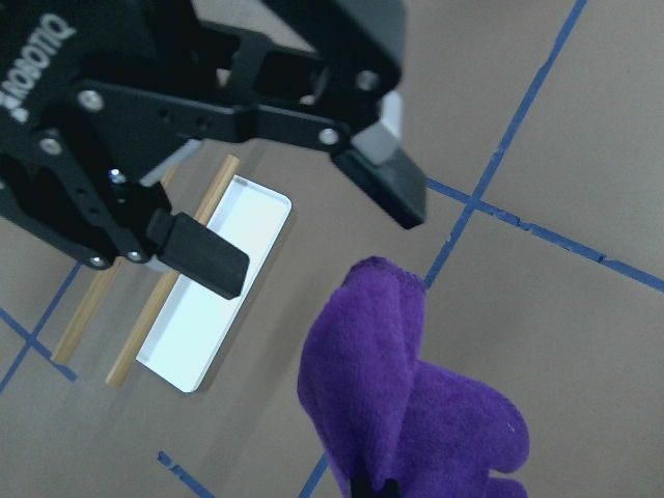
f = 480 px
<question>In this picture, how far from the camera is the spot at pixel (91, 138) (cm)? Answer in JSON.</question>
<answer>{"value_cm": 15.3}</answer>
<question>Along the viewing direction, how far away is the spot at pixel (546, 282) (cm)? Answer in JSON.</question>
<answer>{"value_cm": 45.1}</answer>
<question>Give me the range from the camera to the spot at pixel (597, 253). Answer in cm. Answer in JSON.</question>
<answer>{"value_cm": 44.4}</answer>
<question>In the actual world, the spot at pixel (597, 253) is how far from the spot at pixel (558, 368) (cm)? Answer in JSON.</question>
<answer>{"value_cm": 11.3}</answer>
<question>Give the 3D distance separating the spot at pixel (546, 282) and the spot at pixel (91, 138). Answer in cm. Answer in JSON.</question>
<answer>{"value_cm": 41.3}</answer>
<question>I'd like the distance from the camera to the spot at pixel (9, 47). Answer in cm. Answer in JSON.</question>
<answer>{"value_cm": 13.1}</answer>
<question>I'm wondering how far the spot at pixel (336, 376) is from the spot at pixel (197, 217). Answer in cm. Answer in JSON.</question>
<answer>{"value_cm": 33.0}</answer>
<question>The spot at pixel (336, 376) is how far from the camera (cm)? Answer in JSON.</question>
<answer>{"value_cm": 17.2}</answer>
